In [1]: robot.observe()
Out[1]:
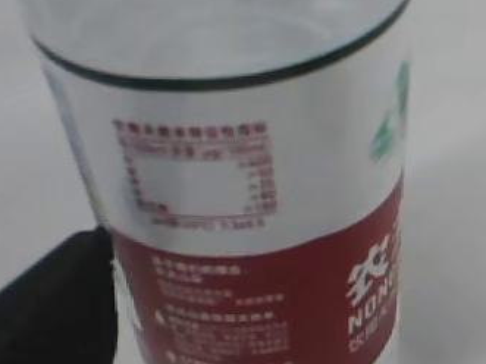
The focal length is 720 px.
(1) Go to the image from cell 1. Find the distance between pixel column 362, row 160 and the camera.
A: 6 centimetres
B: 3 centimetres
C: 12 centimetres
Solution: C
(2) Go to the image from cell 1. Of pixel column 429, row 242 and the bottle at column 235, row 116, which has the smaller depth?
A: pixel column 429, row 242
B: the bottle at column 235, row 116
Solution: B
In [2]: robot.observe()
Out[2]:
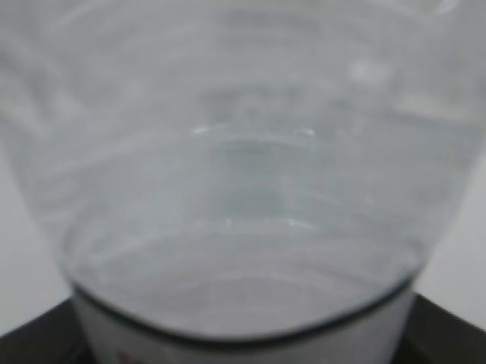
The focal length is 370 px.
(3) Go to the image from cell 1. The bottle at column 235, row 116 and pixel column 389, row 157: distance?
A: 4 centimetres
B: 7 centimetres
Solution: A
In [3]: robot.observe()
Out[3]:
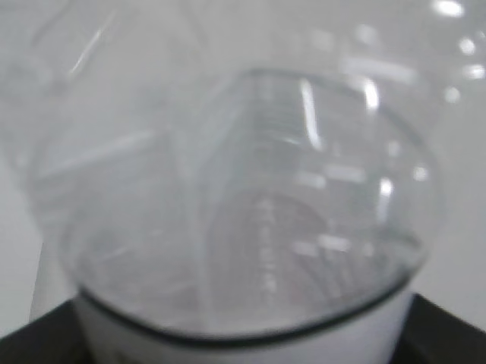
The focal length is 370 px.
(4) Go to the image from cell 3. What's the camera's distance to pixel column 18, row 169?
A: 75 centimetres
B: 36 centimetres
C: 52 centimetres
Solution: B
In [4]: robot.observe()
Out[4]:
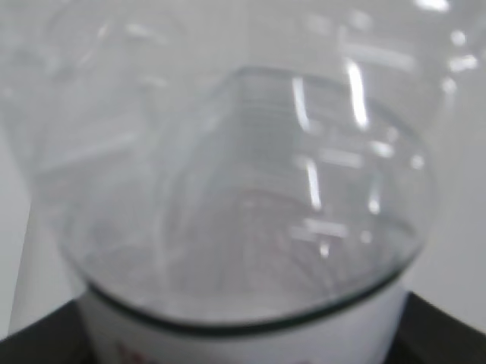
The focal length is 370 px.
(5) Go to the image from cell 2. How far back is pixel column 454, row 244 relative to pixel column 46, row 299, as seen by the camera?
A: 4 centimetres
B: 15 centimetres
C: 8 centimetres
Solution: A
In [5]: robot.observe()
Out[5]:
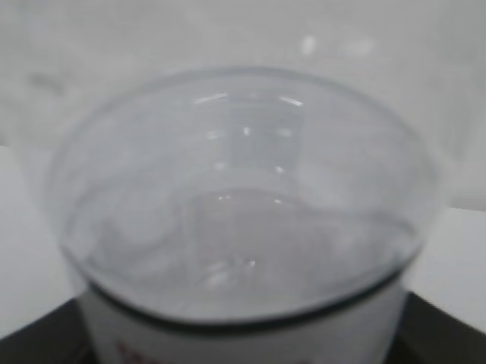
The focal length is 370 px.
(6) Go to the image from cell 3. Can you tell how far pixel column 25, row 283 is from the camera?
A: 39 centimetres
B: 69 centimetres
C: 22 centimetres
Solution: A
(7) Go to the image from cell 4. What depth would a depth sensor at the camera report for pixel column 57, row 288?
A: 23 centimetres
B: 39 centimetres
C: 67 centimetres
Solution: B
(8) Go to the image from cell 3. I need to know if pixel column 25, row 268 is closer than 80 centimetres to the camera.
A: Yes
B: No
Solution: A
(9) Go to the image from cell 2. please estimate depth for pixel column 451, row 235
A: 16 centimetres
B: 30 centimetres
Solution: B
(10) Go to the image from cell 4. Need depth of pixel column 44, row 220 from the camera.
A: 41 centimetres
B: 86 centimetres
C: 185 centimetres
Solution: A
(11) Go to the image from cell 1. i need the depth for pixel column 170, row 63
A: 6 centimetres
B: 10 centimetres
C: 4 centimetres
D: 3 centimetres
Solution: B
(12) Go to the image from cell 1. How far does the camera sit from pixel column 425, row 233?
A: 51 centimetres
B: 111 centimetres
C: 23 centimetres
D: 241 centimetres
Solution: C
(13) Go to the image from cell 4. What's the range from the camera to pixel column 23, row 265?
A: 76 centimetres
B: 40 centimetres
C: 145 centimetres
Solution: B
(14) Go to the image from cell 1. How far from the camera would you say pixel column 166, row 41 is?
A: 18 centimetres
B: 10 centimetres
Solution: B
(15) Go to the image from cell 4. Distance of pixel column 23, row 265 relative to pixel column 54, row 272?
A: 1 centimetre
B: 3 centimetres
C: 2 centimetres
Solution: B
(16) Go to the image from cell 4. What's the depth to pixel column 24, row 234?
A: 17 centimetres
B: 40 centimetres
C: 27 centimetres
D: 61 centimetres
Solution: B
